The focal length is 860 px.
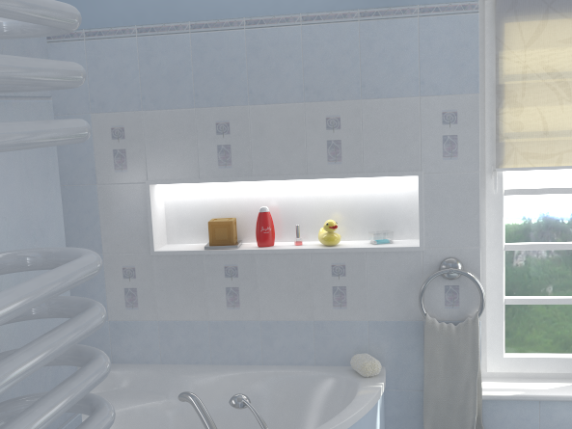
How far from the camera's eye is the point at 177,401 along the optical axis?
3863 millimetres

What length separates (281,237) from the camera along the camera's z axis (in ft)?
13.6

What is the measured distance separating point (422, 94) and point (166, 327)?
1.61m

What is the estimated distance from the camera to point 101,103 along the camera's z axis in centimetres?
401

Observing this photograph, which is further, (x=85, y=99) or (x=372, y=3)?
(x=85, y=99)

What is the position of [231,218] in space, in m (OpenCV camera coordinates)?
(-0.26, 0.02, 4.12)

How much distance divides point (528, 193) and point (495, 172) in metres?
0.19

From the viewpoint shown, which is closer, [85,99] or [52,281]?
[52,281]

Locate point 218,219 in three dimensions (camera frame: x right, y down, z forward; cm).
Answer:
(-32, 2, 410)

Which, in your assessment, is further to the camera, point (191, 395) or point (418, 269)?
point (418, 269)

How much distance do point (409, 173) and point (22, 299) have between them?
11.0ft

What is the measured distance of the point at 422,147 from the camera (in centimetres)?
377

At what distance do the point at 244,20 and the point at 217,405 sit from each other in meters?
1.74

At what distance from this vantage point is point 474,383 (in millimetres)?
3787

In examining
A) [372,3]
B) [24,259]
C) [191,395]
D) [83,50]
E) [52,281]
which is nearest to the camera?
[52,281]

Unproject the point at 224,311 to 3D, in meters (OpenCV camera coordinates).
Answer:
(-0.29, 0.46, 4.03)

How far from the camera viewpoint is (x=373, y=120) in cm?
380

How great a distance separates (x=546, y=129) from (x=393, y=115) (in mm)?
691

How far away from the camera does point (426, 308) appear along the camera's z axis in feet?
12.7

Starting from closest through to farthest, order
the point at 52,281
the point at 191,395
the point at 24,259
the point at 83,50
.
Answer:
the point at 52,281, the point at 24,259, the point at 191,395, the point at 83,50

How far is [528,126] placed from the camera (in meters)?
3.85

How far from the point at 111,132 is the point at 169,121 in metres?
0.29

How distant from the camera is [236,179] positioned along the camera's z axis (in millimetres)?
3933
